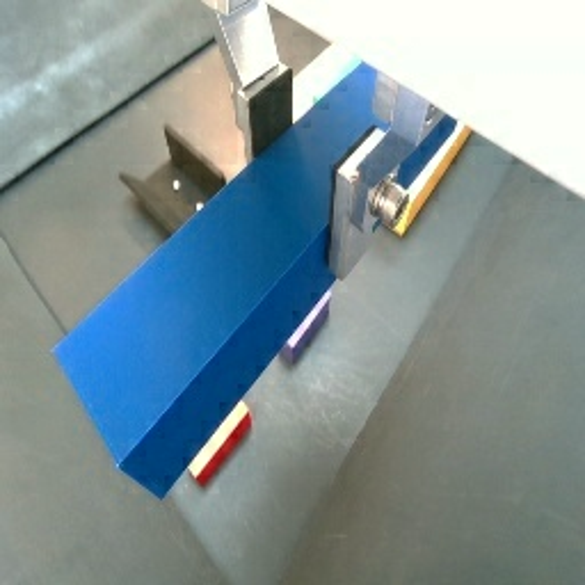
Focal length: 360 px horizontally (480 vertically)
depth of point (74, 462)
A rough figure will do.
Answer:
Maybe 12 in.
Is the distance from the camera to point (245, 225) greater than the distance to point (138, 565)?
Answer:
No.
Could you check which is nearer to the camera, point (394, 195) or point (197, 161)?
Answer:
Point (394, 195) sits closer.
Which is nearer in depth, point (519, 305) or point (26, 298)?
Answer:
Point (519, 305) is nearer the lens.
